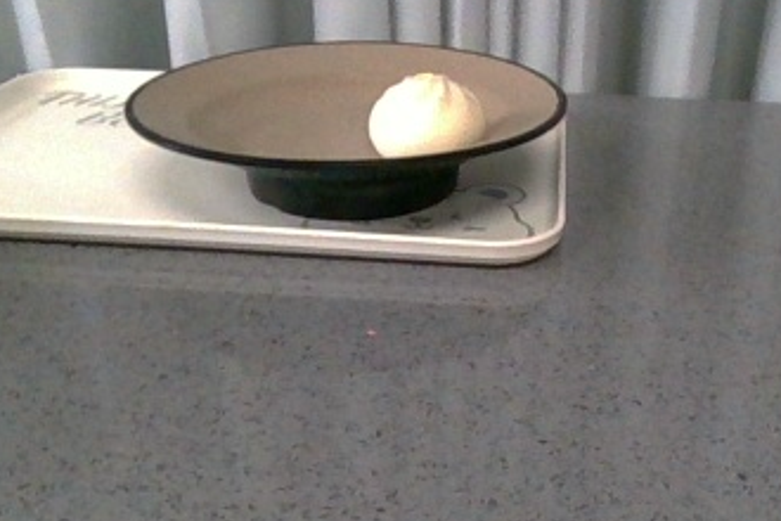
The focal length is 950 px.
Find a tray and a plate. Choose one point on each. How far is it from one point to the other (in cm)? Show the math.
Tray: at (31, 159), depth ≈ 55.1 cm
Plate: at (278, 112), depth ≈ 54.1 cm
Offset across the image ≈ 15.0 cm
Depth offset = 55.1 − 54.1 = 1.0 cm
Distance = √(offset across the image² + depth offset²) = √(15.0² + 1.0²) = 15.0 cm
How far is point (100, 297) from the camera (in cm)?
40.4
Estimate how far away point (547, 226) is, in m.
0.465
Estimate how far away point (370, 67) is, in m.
0.585
